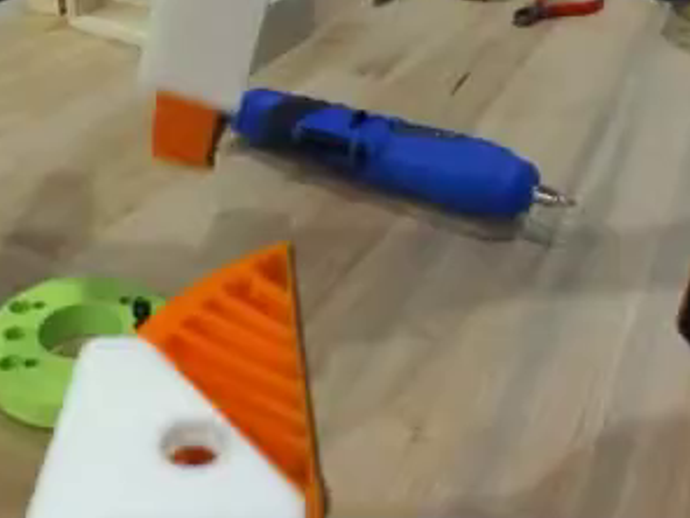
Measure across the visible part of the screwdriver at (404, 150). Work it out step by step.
Actual size ~ 4.3 cm
Edges: (393, 191), (412, 124)
Size in pixels = sqrt((412 - 393)**2 + (191 - 124)**2) = 70 px
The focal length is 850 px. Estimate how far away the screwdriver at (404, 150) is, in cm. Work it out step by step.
Depth = focal length * actual size / size in pixels = 850 * 4.3 / 70 = 52.2 cm
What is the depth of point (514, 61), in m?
0.74
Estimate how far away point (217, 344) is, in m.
0.16
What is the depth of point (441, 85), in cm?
68.7
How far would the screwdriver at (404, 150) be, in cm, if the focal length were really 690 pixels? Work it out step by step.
Depth = focal length * actual size / size in pixels = 690 * 4.3 / 70 = 42.4 cm
